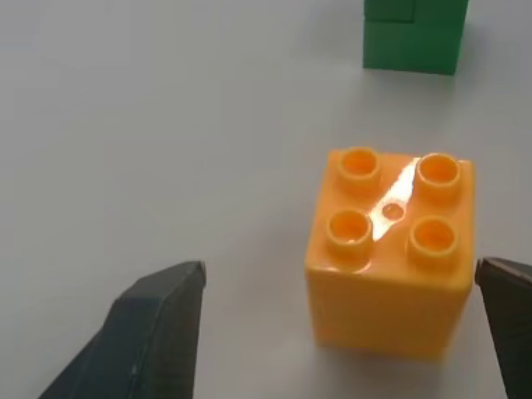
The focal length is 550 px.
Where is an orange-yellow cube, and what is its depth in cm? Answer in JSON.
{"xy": [388, 262], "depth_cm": 9.9}
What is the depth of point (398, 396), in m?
0.118
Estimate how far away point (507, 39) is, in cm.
18.3
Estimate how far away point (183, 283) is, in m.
0.088
